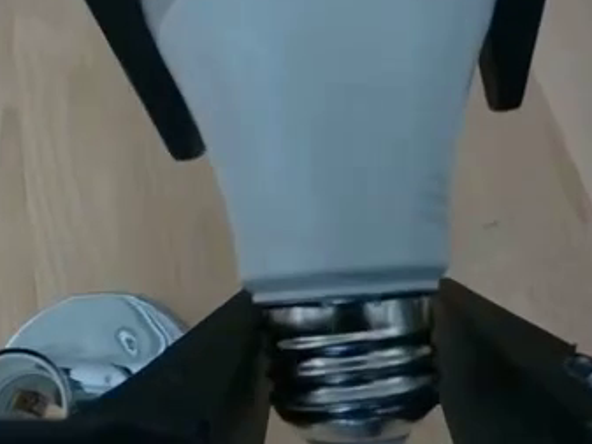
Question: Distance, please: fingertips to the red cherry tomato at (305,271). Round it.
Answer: I can't spot any red cherry tomato.

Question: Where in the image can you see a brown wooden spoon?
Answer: I can't spot any brown wooden spoon.

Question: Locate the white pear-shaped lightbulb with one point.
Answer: (324,150)

